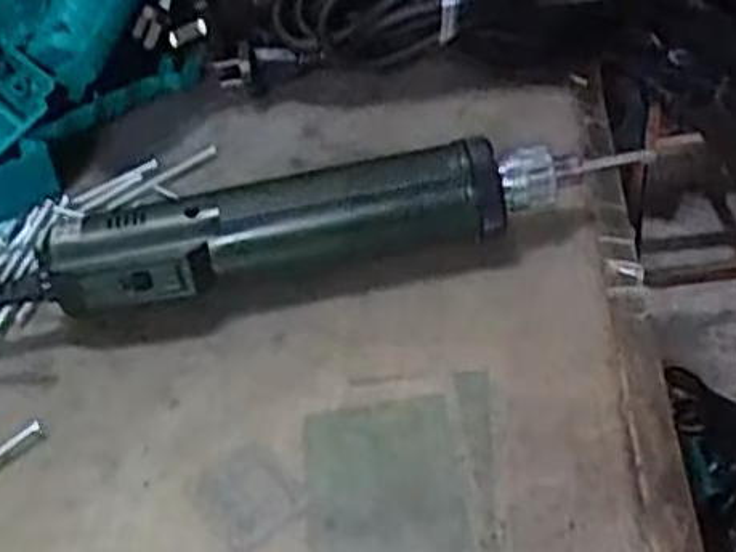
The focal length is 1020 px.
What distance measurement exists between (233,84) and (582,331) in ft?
0.860

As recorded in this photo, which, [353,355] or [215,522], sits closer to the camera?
[215,522]

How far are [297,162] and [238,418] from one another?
172 mm

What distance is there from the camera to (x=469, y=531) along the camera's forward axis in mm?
316

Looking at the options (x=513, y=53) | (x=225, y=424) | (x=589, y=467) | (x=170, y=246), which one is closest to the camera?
(x=589, y=467)

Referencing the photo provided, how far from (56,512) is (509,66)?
0.319 m

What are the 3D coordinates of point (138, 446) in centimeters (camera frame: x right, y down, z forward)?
(-8.2, 6.1, 36.7)

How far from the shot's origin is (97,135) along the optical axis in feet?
1.718

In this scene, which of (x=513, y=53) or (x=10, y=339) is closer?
(x=10, y=339)

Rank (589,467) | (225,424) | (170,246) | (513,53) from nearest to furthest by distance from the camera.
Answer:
(589,467)
(225,424)
(170,246)
(513,53)

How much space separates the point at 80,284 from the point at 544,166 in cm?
19.0

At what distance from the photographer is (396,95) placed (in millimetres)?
539

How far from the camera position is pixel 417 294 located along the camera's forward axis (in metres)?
0.409

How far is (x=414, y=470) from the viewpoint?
0.340m

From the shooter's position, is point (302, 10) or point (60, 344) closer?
point (60, 344)

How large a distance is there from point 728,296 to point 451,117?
44.43 inches

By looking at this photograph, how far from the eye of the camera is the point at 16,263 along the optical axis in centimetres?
42.3

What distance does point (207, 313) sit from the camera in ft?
1.336

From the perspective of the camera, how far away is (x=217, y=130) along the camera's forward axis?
535 mm

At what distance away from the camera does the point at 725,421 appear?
49.58 inches

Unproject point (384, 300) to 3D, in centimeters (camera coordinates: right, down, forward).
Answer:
(0.7, 1.0, 41.1)

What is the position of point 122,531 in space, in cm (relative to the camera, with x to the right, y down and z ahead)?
(-8.1, 8.4, 33.9)

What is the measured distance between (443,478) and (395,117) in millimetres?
235
